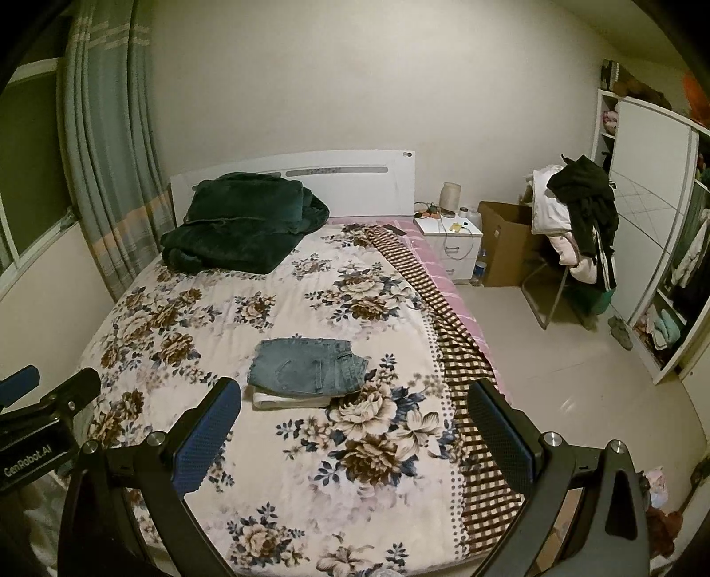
Judging from the image, how far is the spot at pixel column 376, row 310 from the spot at pixel column 143, row 180 (m)? Just the number.
=> 1.96
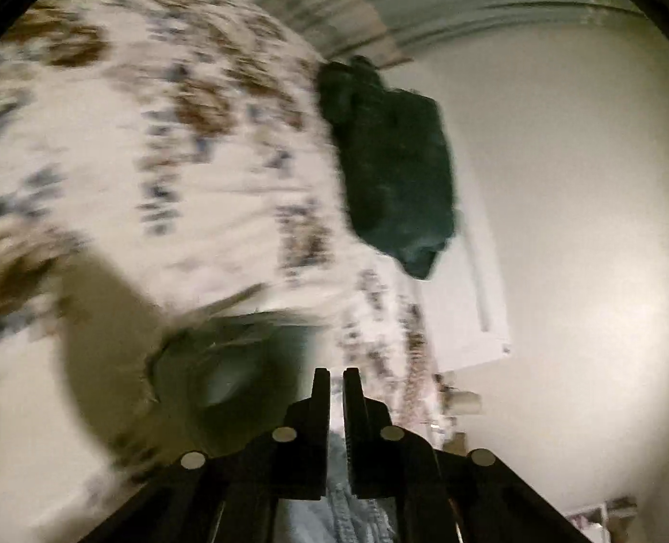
Judging from the image, how far is the spot at pixel column 358, row 351 from the spot at pixel column 300, row 105 (m)? Just the number.
=> 0.71
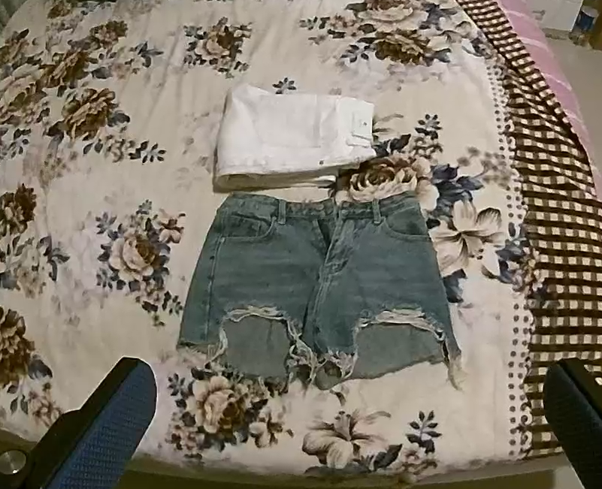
Judging from the image, how far is the spot at pixel column 175, row 417 from the spot at pixel column 287, row 296 (m)? Just the number.
=> 0.31
